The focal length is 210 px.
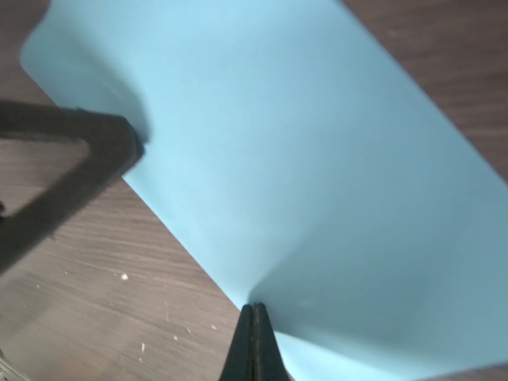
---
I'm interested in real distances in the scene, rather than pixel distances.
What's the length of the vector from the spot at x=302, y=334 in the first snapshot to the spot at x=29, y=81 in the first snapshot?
0.17 metres

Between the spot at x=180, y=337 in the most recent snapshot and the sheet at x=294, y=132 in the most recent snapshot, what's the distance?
0.13 metres

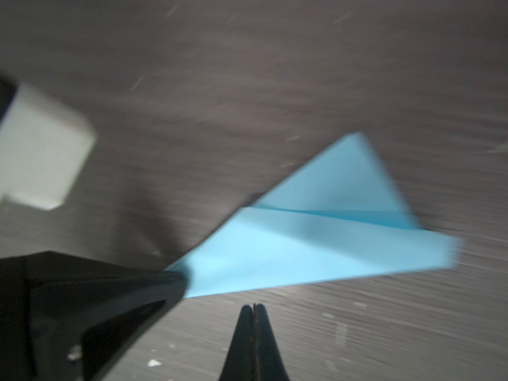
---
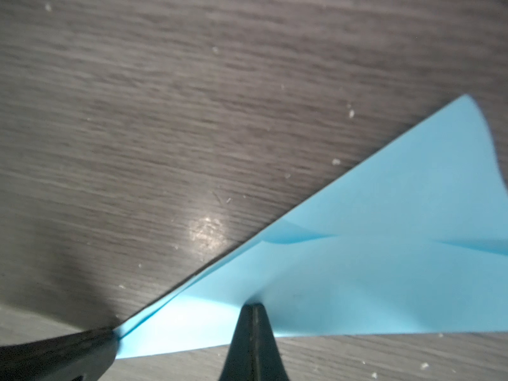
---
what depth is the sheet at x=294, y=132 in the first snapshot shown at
0.06 metres

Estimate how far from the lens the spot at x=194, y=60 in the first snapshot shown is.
0.07 metres

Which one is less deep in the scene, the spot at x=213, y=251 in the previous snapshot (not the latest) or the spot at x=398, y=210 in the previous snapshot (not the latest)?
The spot at x=398, y=210 in the previous snapshot (not the latest)

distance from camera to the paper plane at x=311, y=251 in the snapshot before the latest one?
0.13 metres

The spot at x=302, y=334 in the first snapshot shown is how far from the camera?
0.09 metres

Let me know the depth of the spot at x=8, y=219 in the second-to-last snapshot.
0.17 metres

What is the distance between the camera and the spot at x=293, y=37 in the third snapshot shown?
0.06 metres

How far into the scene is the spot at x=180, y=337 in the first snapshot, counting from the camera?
0.13 metres

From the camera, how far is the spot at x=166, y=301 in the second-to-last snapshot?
0.14 metres

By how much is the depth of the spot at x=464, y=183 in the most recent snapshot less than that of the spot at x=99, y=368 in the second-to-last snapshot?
0.05 metres

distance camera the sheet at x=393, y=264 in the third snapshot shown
0.08 metres

